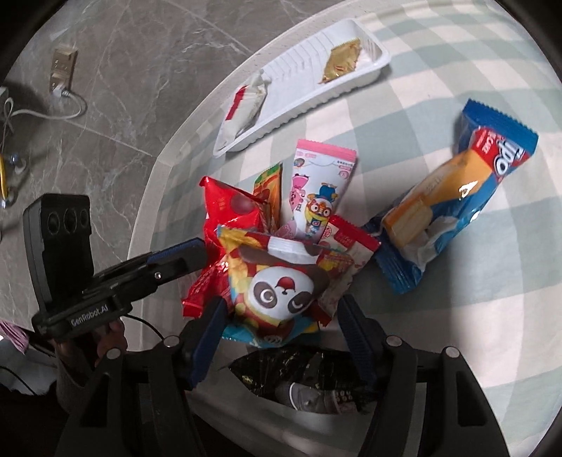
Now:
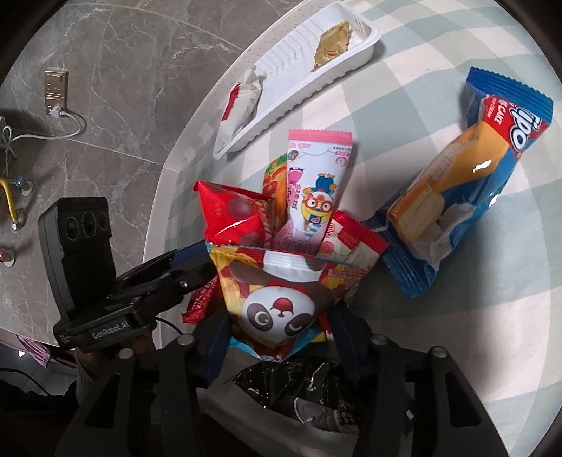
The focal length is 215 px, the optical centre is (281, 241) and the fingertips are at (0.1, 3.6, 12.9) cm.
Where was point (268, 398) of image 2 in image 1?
[261, 386]
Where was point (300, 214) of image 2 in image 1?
[303, 216]
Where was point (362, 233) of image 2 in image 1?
[358, 234]
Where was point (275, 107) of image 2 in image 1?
[281, 114]
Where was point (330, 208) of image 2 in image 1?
[329, 214]
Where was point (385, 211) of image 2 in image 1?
[379, 218]
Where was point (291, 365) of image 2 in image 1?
[286, 354]
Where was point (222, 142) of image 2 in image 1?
[224, 141]
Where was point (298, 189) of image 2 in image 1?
[302, 194]
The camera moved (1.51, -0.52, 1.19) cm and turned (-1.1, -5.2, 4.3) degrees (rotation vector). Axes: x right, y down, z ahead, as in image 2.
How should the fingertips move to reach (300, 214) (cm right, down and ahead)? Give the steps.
Same point in image 1: (303, 216)
Lens distortion: small
Corrected for the turn = (303, 216) rotated by (1.1, 5.2, -4.3) degrees = (321, 209)
Parallax in x = 321 - 300 = 21 px
Pixels from centre = 321 - 281 = 40 px
Depth = (focal length · move right - pixels from centre · move ahead) / parallax = (215 · 1.51 - 40 · 1.19) / 21 = (324.65 - 47.6) / 21 = 277.05 / 21 = 13.2 cm
Right of the camera = (x - centre x) · depth / focal length = (300 - 281) · 13.2 / 215 = 1.2 cm
Down from the camera = (y - centre y) · depth / focal length = (214 - 241) · 13.2 / 215 = -1.7 cm
Offset = (right, down, depth) - fingertips = (1.2, -1.7, 13.2) - (0.1, 3.6, 12.9) = (1.1, -5.3, 0.3) cm
Between the fingers? no
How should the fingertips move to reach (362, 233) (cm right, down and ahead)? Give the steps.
Same point in image 1: (358, 234)
Lens distortion: small
Corrected for the turn = (358, 234) rotated by (1.1, 5.2, -4.3) degrees = (380, 223)
Parallax in x = 380 - 362 = 18 px
Pixels from centre = 380 - 281 = 99 px
Depth = (focal length · move right - pixels from centre · move ahead) / parallax = (215 · 1.51 - 99 · 1.19) / 18 = (324.65 - 117.81) / 18 = 206.84 / 18 = 11.5 cm
Right of the camera ≈ 4.6 cm
Down from the camera ≈ -0.5 cm
Offset = (right, down, depth) - fingertips = (4.6, -0.5, 11.5) - (0.1, 3.6, 12.9) = (4.5, -4.1, -1.4) cm
Between the fingers? no
